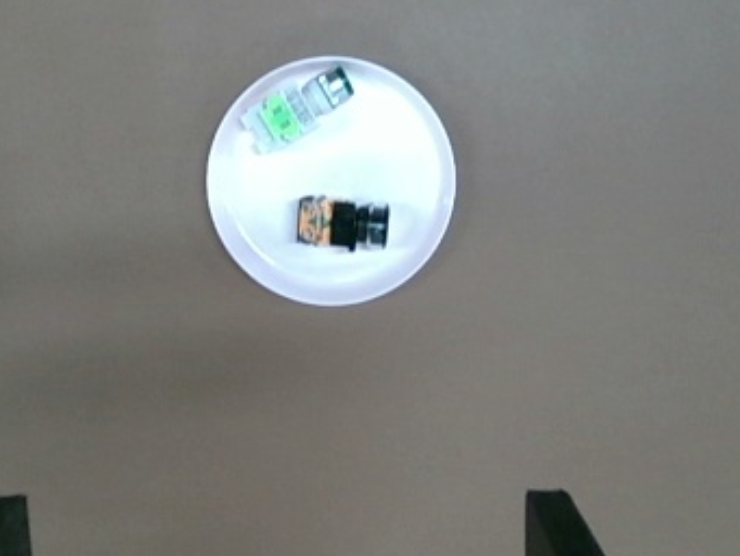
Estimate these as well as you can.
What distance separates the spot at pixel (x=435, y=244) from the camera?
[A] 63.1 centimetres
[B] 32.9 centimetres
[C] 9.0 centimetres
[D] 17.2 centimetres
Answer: A
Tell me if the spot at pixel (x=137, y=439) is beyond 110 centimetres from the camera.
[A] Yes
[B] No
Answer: B
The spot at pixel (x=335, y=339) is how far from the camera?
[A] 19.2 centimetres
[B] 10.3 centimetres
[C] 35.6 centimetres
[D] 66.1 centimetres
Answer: D
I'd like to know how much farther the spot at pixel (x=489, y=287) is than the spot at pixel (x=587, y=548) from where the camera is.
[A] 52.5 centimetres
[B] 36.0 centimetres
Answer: A
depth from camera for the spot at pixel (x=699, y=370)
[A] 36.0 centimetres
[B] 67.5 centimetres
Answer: B
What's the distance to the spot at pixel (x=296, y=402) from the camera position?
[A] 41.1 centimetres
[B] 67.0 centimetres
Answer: B
